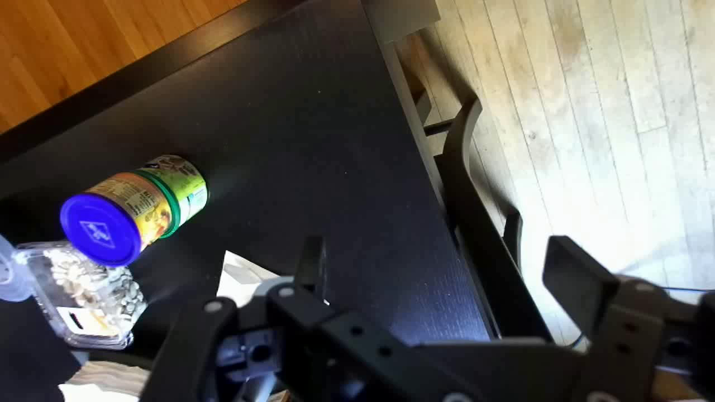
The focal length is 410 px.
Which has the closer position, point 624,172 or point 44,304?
point 44,304

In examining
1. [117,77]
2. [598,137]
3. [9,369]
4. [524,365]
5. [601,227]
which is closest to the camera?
[524,365]

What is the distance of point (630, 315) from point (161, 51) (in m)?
0.522

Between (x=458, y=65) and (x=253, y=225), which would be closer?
(x=253, y=225)

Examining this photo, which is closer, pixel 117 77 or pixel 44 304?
pixel 117 77

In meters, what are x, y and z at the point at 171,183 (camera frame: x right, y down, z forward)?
(-0.219, -0.023, 0.475)

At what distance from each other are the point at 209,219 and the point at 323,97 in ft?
0.800

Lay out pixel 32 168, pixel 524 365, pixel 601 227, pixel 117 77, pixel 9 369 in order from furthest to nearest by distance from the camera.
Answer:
pixel 601 227 > pixel 9 369 > pixel 32 168 > pixel 117 77 > pixel 524 365

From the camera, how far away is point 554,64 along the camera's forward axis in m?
1.019

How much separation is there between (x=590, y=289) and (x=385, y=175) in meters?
0.332

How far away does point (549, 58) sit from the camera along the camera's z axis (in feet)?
3.336

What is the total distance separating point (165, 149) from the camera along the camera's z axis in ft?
1.712

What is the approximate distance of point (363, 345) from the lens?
0.087 m

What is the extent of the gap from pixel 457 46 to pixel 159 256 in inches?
34.01

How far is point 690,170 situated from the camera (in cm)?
104.1

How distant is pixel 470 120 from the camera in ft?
3.176

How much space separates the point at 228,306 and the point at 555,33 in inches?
43.78

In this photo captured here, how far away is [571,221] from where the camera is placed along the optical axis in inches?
46.53

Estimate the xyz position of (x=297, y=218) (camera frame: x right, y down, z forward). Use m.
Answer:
(-0.079, 0.019, 0.513)

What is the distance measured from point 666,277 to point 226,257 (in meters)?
1.241

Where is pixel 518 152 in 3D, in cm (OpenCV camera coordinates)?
(43.5, -14.1, 113.3)

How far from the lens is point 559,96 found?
1.044m

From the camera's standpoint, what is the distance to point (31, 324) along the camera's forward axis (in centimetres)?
77.1
